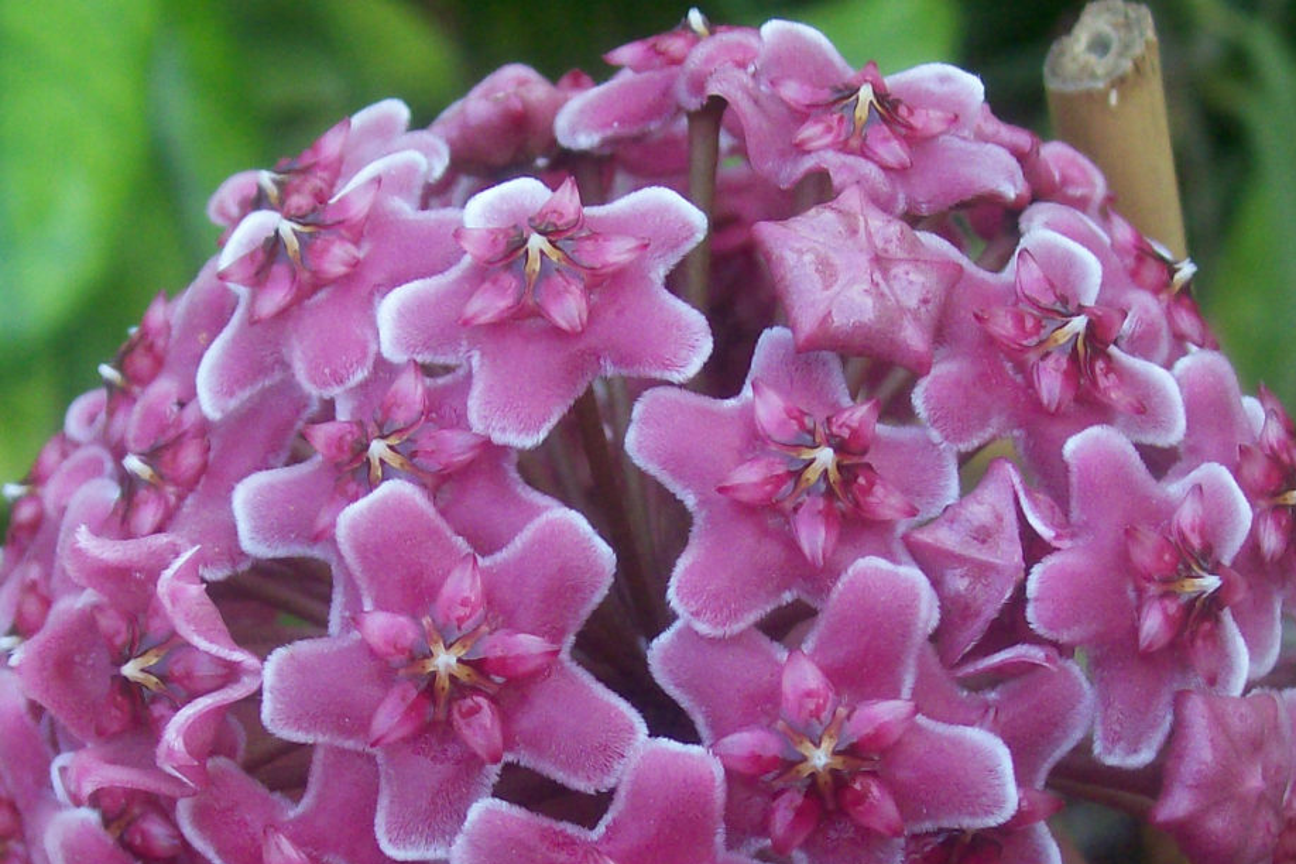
Prompt: Work out how far the flower stem at (619, 517) is from the camera's viewpoint. In centimetres, please. Just the number.
Response: 11.3

